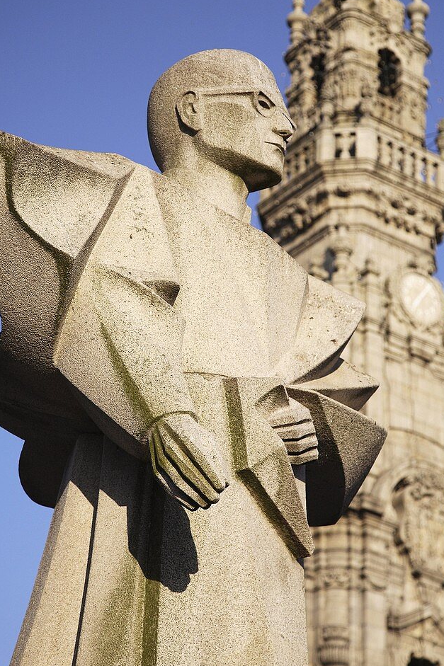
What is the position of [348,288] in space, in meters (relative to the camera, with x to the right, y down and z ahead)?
(2.61, -0.92, 23.82)

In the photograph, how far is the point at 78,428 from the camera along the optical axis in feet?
11.2

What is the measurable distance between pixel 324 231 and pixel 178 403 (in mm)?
22866

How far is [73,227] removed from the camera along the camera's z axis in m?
3.22

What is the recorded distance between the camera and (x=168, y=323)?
3074mm

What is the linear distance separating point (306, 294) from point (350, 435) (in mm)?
505

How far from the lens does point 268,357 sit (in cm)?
348

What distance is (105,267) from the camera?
3.11 meters

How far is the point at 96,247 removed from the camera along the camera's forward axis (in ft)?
10.4

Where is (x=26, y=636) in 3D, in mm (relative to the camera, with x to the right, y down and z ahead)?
(-533, 829, 3164)

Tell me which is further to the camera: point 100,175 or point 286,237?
point 286,237

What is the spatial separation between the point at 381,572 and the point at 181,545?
18988mm

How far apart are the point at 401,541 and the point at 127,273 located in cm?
1980

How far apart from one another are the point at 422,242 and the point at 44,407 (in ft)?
77.7

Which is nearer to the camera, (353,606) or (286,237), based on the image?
(353,606)

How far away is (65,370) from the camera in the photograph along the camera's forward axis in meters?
3.05

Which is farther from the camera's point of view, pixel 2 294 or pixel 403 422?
pixel 403 422

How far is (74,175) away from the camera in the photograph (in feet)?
10.8

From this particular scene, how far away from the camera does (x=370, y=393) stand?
12.1 ft

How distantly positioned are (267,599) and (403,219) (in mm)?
23517

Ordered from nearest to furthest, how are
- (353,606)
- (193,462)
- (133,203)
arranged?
1. (193,462)
2. (133,203)
3. (353,606)

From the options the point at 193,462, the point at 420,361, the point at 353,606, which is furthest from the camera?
the point at 420,361

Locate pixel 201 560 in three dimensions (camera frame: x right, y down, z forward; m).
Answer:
(-0.05, 0.60, 3.06)
